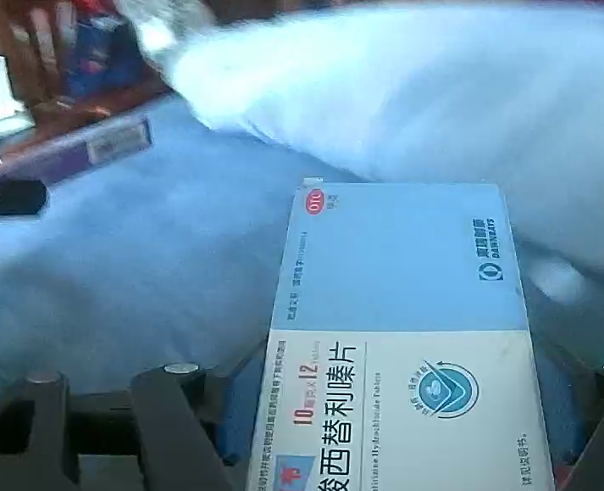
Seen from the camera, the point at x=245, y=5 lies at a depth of 269 cm.
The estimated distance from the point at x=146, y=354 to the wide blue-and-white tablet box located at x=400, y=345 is 46 cm.
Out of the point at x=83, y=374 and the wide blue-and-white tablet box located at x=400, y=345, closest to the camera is the wide blue-and-white tablet box located at x=400, y=345.
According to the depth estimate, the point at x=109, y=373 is 52 cm from the camera.
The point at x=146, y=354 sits 54 cm from the camera.
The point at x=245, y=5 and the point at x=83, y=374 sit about 246 cm from each other.
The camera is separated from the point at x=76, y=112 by 192 cm.
